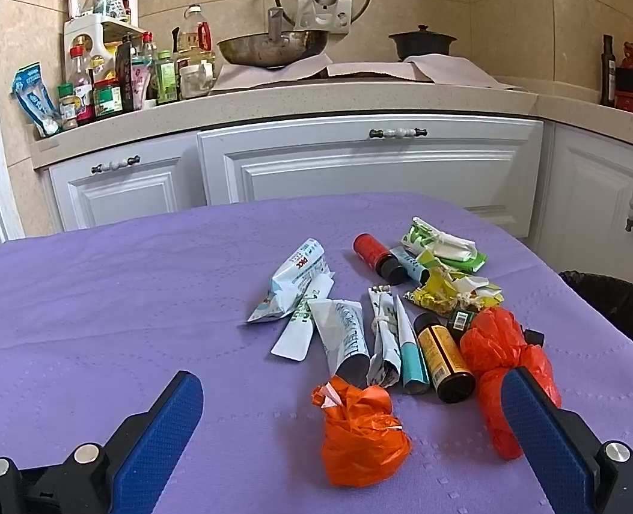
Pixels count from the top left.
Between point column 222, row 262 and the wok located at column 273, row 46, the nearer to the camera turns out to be point column 222, row 262.
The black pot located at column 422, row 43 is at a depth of 0.894 meters.
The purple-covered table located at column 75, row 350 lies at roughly 0.261 meters from the camera.
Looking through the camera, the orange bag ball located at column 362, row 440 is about 0.145 meters away.
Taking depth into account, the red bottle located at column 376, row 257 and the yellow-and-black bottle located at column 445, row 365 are 0.151 meters apart.
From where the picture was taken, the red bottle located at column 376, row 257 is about 0.334 meters away.
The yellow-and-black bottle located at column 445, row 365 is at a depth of 0.198 meters.
